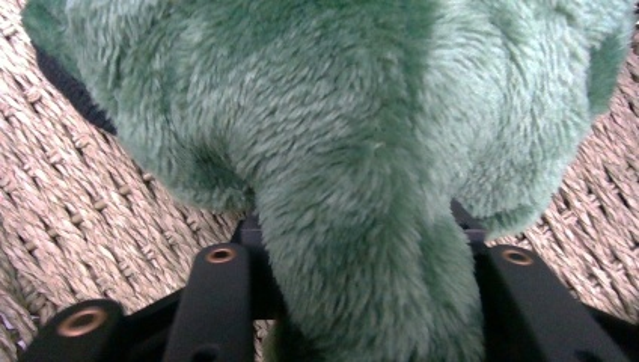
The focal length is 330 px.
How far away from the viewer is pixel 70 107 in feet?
0.421

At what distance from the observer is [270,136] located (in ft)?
0.232

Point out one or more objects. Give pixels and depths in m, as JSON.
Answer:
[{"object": "fuzzy green plush toy", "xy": [332, 151], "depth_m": 0.068}]

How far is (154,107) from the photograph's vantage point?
0.266ft

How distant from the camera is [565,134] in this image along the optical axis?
3.38 inches

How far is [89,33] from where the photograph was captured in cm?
7.8

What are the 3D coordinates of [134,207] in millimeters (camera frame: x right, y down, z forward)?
(-73, 10, 129)

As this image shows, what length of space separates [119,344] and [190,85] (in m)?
0.061

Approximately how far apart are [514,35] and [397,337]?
0.073 m

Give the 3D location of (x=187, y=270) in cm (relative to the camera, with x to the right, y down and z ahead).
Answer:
(-5.2, 3.6, 12.9)

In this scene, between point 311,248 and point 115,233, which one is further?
point 115,233

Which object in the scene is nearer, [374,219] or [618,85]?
[374,219]

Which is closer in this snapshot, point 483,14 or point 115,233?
point 483,14

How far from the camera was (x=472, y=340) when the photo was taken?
0.062 metres

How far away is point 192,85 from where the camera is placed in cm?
8.5

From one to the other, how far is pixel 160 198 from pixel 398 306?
0.104 meters

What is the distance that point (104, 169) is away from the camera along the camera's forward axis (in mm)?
129

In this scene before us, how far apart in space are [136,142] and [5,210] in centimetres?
8.9
